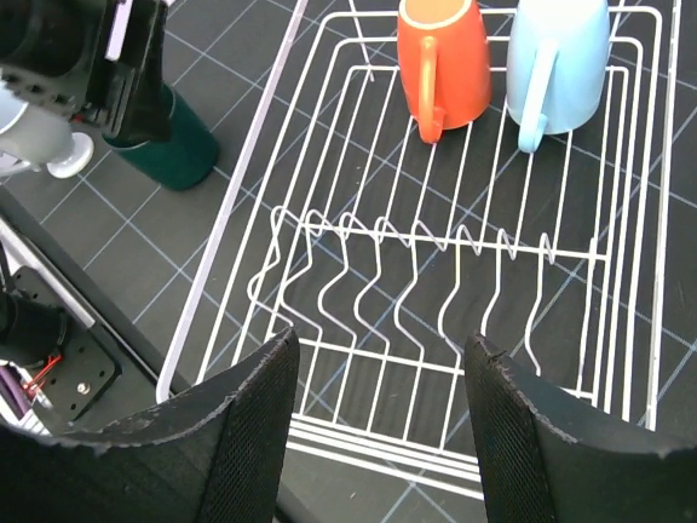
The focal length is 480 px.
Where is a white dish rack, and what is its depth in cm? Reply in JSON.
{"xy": [375, 361], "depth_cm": 41.2}
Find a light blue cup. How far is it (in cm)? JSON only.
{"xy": [560, 32], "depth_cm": 33.4}
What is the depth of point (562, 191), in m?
0.42
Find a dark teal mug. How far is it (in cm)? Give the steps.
Position in the image: (178, 162)
Opposite edges: (139, 170), (199, 118)
Span in pixels = √((199 − 139)² + (170 − 118)²) = 79 px
Actual span ≈ 8.1 cm
Depth = focal length × actual span / span in pixels = 480 × 8.1 / 79 = 49.2 cm
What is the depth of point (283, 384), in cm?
12.4
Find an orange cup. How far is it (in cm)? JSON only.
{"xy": [442, 34], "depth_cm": 36.4}
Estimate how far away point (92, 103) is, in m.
0.32
